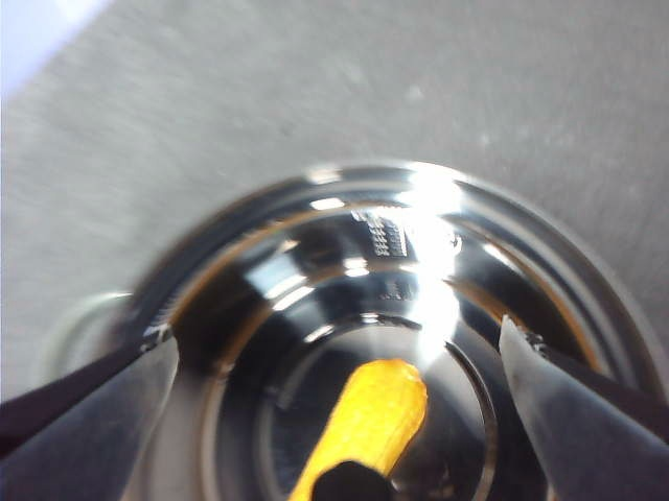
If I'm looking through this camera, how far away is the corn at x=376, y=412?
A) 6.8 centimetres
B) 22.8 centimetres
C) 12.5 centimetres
B)

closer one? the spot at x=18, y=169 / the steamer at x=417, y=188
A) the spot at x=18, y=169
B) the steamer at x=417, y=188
B)

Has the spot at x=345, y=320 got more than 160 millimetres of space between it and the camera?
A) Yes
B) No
A)

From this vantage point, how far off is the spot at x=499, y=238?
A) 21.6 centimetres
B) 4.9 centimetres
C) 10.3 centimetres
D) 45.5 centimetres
A)

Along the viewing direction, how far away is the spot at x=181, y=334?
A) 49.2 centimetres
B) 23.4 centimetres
B)

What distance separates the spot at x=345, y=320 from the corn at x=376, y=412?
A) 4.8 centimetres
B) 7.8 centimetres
B)

